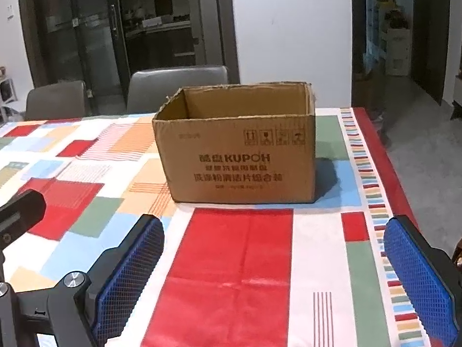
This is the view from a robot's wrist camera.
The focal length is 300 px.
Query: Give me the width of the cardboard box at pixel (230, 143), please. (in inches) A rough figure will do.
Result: ~9 inches
